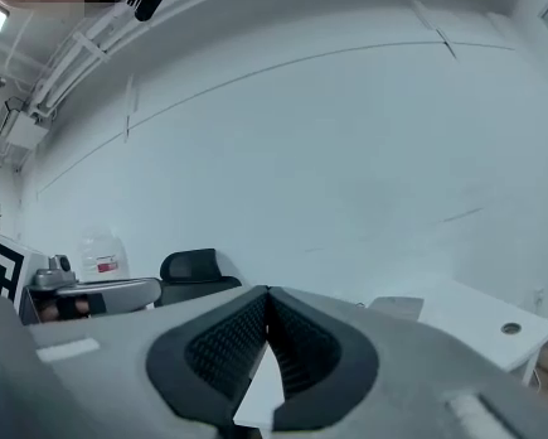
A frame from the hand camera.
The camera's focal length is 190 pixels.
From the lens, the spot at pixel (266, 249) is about 0.956 metres away.
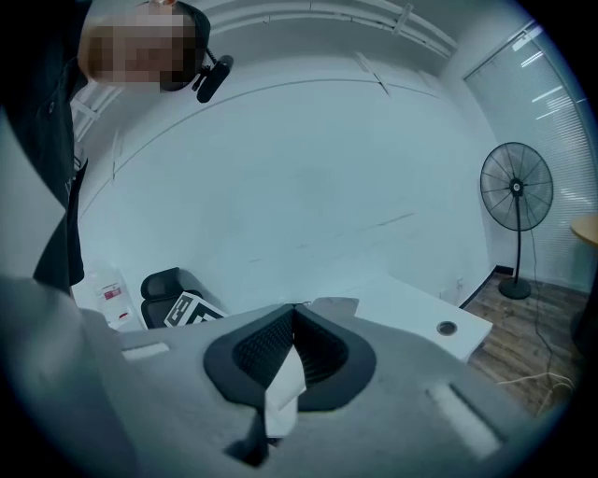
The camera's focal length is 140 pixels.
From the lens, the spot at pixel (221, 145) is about 0.680 metres away.
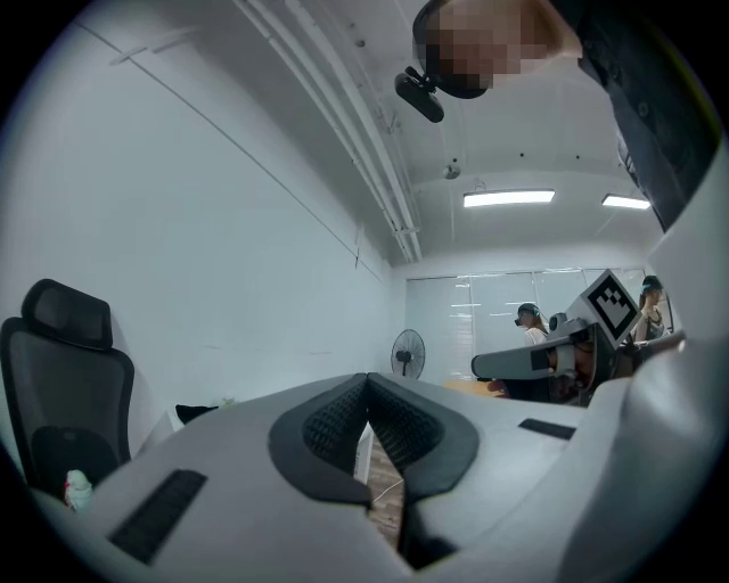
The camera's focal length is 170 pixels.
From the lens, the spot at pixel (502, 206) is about 2.477 metres away.
